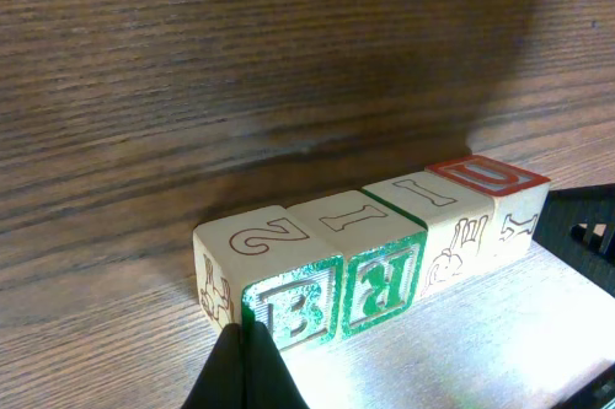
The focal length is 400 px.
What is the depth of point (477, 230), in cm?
12.6
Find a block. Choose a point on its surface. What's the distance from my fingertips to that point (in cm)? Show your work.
Where the fingertips would meet: pixel (244, 343), depth ≈ 9.5 cm
Block: pixel (376, 240), depth ≈ 10.8 cm
Ahead = object depth - fingertip depth = 10.8 - 9.5 = 1.3 cm
Right of the fingertips ≈ 3.6 cm
Down from the fingertips ≈ -2.3 cm
Straight-line distance = sqrt(ahead^2 + right^2 + down^2) = sqrt(1.3^2 + 3.6^2 + (-2.3)^2) = 4.5 cm
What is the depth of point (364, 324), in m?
0.116
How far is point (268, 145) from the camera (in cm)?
11.5
